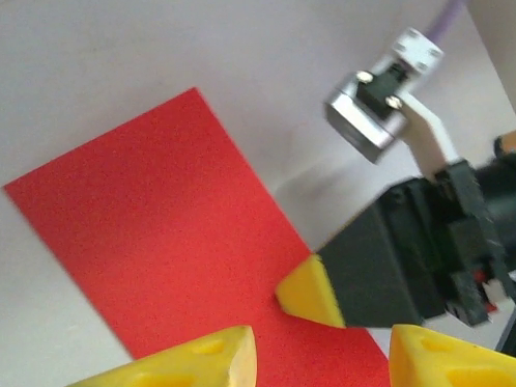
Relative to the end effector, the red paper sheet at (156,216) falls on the left.
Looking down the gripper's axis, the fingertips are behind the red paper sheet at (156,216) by 11.4 cm.
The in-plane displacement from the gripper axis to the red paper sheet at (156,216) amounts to 8.4 cm to the left and 2.9 cm down.
